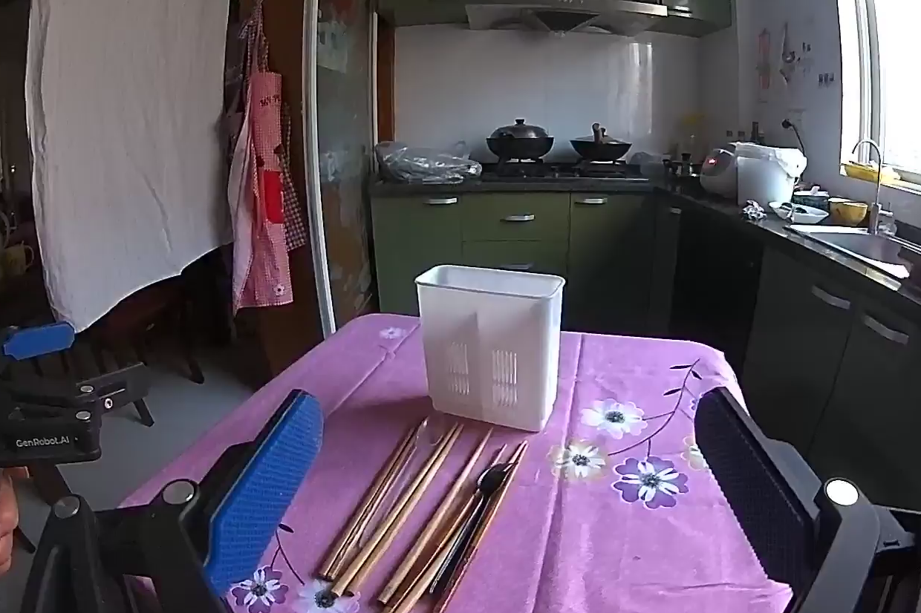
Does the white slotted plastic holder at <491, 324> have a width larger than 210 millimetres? no
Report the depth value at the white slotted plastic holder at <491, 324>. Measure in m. 0.44 metres
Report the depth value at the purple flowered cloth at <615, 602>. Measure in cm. 26 centimetres
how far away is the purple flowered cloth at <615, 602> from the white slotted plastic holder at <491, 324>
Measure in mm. 274 millimetres
